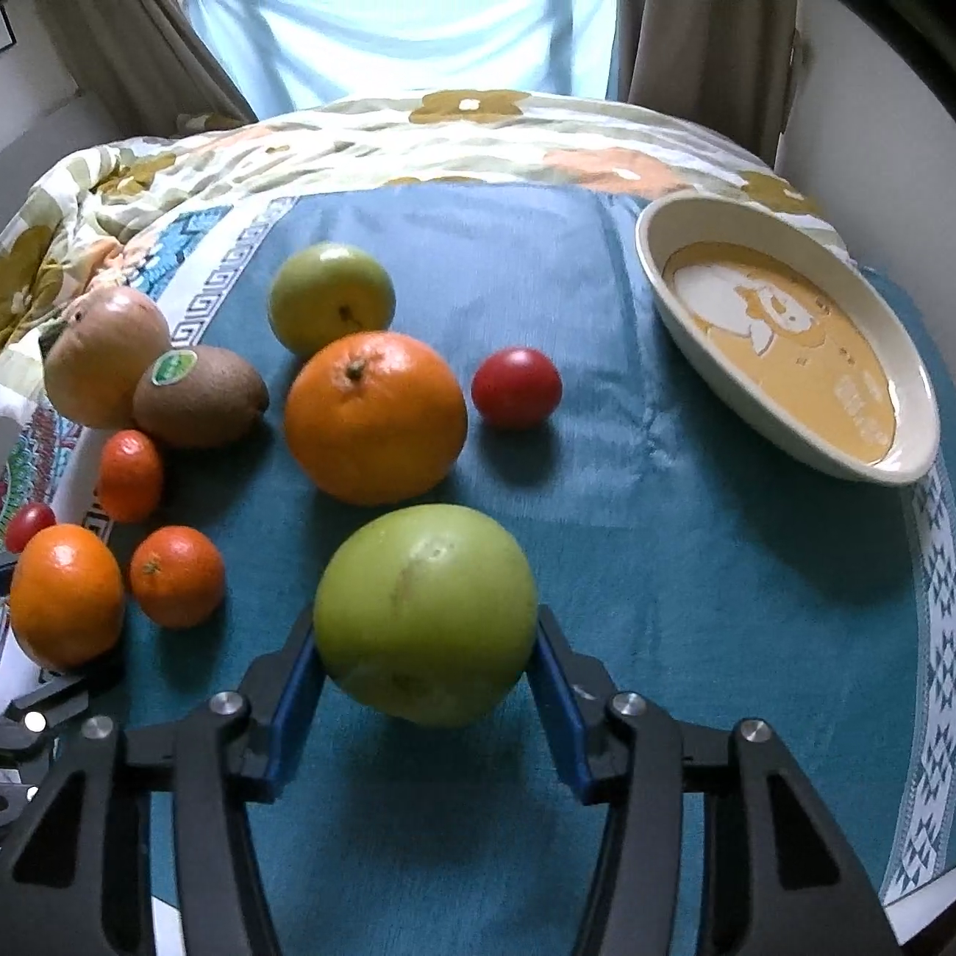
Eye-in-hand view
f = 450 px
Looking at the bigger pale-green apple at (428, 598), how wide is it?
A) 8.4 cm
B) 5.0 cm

B) 5.0 cm

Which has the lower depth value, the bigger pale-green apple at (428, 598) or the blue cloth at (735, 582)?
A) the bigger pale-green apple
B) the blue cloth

A) the bigger pale-green apple

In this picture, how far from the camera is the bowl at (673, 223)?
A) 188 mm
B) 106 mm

A) 188 mm

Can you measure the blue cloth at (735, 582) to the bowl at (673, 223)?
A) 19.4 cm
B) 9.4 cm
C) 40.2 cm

A) 19.4 cm

